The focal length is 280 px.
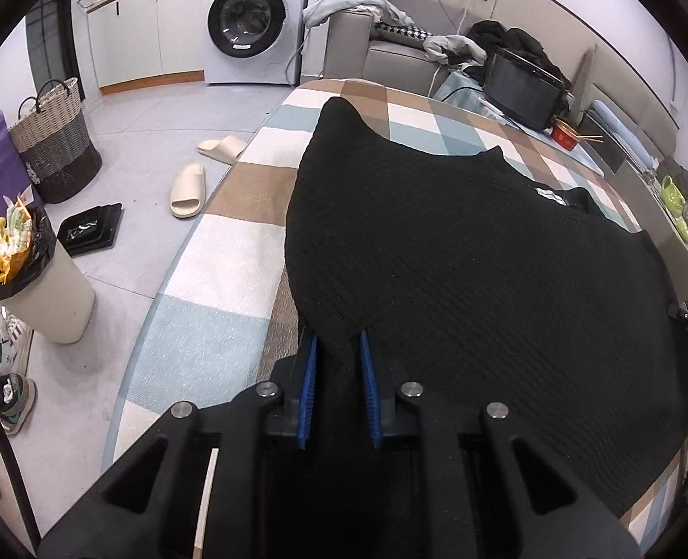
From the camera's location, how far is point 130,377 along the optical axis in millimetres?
111

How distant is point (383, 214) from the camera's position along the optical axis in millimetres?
166

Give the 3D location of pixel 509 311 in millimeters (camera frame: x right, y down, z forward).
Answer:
(99, 20, 147)

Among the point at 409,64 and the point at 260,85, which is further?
the point at 260,85

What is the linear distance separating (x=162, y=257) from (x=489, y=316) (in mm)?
803

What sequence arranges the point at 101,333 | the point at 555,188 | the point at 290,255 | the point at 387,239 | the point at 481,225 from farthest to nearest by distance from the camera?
the point at 101,333
the point at 555,188
the point at 481,225
the point at 387,239
the point at 290,255

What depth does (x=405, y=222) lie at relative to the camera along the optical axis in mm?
169

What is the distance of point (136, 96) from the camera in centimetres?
128.0

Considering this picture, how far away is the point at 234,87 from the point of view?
1.37 metres

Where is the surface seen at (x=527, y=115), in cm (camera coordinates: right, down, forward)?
(61.8, -53.1, 67.0)

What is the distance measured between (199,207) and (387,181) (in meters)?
0.77

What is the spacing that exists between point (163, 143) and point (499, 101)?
1380mm

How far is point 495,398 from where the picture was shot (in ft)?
0.39

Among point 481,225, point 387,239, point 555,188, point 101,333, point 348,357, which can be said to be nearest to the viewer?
point 348,357

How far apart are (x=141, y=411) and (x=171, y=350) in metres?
0.04

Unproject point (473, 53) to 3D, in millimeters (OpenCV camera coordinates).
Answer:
(672, -1122, 961)

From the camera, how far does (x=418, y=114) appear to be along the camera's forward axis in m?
0.32

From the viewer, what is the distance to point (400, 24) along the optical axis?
1.04 metres

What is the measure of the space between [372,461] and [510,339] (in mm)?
99

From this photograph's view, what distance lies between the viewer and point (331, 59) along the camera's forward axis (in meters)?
1.10

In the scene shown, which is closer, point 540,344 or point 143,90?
point 540,344

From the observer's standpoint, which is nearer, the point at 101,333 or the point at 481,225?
the point at 481,225

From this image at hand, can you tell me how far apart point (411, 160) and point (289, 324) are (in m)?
0.16
